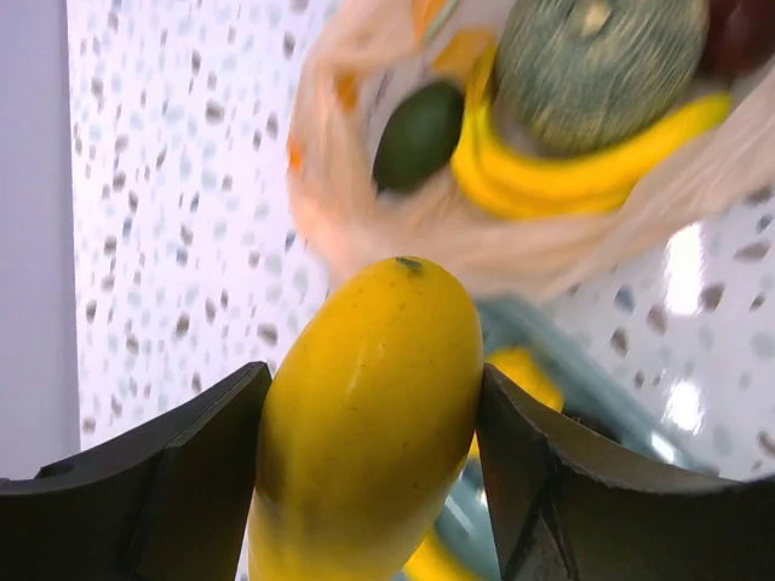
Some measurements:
Toward the dark green fruit at column 418, row 142, how far does the plastic bag at column 375, row 49 need to go in each camera direction: left/right, up/down, forward/back? In cm, please. No need to be exact. Positive means right and down and forward. Answer in JSON.
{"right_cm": 3, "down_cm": 4, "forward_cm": 5}

Given a 9 cm finger opening, is the dark green fruit at column 418, row 142 narrow enough? Answer in JSON.
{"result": true}

In the image, should the yellow fruit at column 369, row 414 move up or down to reach the plastic bag at column 375, row 49? Answer in JSON.
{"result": "up"}

The plastic bag at column 375, row 49 stays put while the yellow fruit at column 369, row 414 is moved to it. Is that move closer to the camera or farther from the camera? Answer in JSON.
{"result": "farther"}

